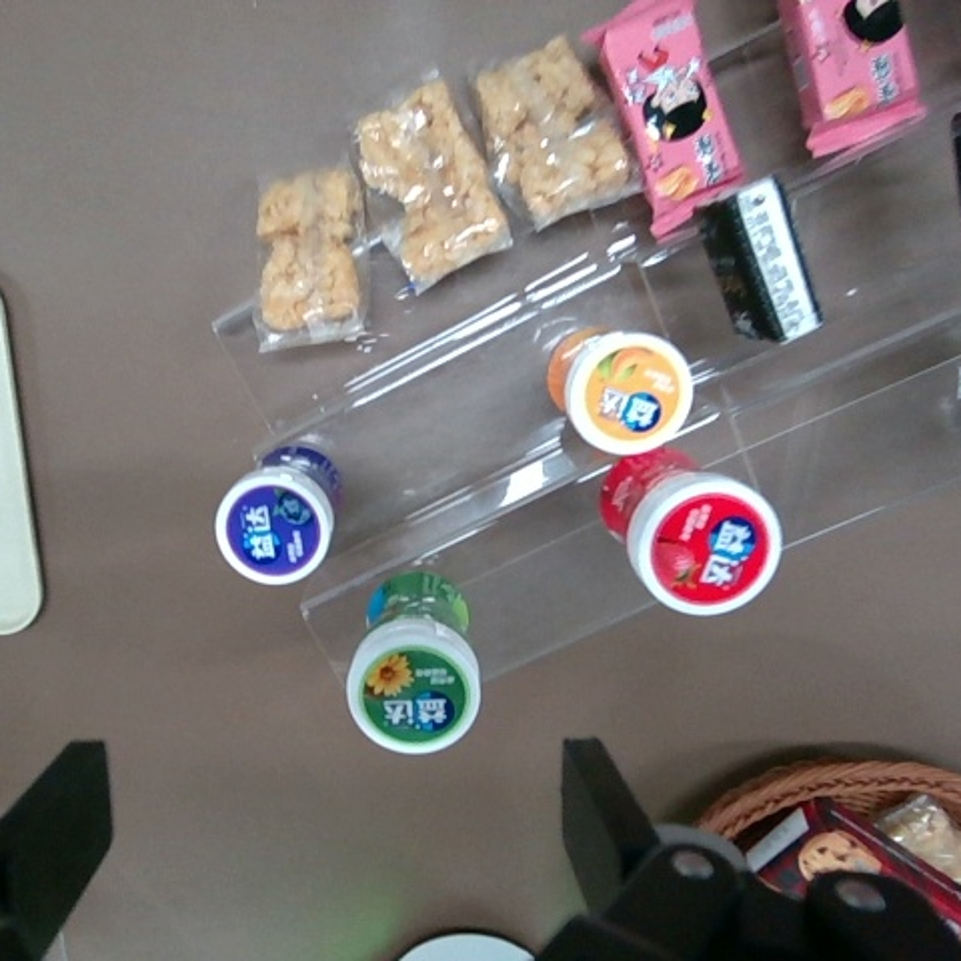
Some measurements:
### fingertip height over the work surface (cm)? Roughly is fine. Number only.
38

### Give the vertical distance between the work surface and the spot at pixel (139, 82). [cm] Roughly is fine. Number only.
0

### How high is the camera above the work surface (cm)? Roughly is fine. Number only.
52

